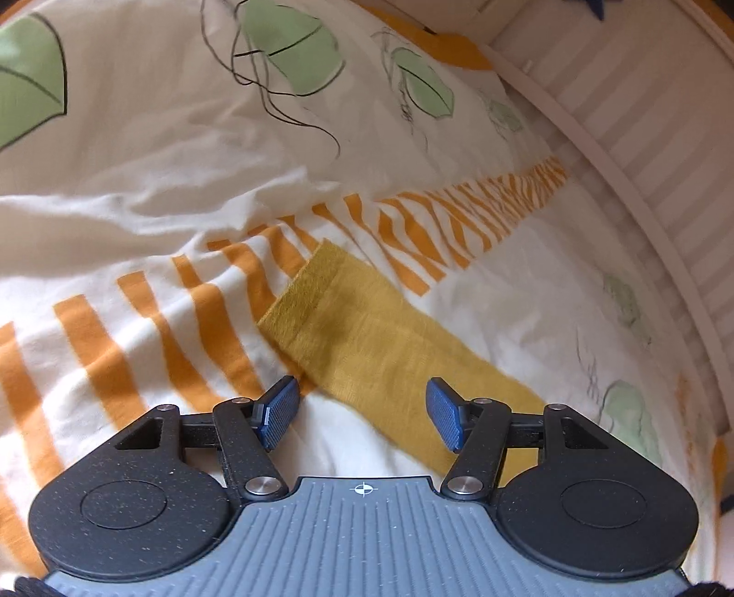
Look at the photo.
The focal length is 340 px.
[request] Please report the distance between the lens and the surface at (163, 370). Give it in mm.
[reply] About 111 mm.
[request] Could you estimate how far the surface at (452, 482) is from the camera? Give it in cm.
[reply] About 6.1 cm.
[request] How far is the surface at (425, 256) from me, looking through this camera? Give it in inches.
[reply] About 10.2 in.
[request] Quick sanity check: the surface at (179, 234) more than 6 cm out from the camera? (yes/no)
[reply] Yes.
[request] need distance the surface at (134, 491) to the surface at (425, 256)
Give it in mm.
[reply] About 242 mm.
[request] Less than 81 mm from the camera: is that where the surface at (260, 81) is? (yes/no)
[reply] No.
